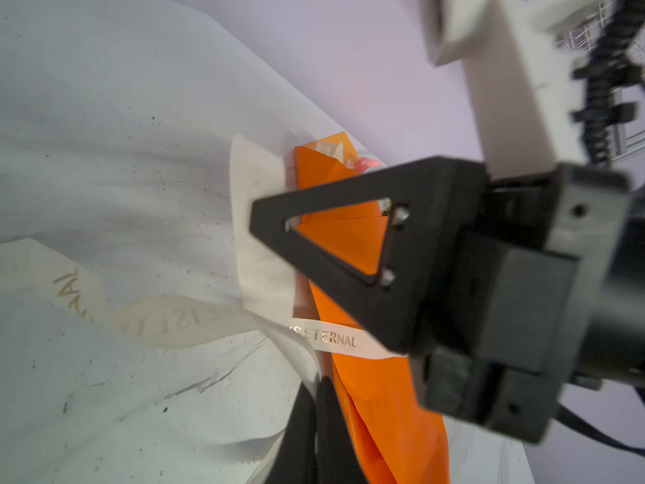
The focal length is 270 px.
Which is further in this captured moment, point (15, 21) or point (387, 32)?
point (387, 32)

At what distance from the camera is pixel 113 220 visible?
203mm

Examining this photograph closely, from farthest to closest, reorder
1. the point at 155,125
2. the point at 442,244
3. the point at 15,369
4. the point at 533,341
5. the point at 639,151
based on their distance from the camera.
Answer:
1. the point at 639,151
2. the point at 155,125
3. the point at 15,369
4. the point at 442,244
5. the point at 533,341

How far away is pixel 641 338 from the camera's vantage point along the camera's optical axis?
0.077m

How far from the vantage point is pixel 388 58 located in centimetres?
46.4

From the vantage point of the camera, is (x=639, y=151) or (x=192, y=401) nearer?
(x=192, y=401)

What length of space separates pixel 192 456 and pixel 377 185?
0.211 metres

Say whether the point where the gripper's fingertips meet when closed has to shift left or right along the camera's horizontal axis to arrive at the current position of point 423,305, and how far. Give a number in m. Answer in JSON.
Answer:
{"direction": "right", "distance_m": 0.036}

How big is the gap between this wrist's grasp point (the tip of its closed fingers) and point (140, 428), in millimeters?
152

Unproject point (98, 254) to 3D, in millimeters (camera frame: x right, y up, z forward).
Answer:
(-158, -8, 190)

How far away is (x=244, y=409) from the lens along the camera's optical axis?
22.2 centimetres

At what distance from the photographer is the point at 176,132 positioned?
27.0cm

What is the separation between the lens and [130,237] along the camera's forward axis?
20.8cm

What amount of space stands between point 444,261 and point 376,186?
0.033m

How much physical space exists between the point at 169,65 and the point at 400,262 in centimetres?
33.7

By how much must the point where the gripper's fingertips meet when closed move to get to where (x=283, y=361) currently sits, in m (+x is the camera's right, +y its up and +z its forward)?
(-0.036, -0.057, 0.168)

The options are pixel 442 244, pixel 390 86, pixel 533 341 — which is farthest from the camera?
pixel 390 86

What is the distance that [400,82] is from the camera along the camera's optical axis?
500 mm

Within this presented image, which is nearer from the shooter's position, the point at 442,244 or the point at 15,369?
the point at 442,244

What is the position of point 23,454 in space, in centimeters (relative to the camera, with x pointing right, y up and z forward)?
(-15.3, -10.2, 13.8)

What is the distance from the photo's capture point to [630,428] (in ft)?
1.814

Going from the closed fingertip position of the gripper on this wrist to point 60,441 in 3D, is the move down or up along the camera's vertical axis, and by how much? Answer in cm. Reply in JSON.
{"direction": "down", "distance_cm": 5.2}

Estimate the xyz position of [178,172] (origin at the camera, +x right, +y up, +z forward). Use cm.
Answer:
(-13.7, 6.1, 25.6)

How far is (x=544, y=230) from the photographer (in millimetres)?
63

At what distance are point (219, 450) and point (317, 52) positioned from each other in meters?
0.506

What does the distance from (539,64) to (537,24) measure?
1.1 centimetres

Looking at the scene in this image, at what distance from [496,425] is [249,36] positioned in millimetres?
515
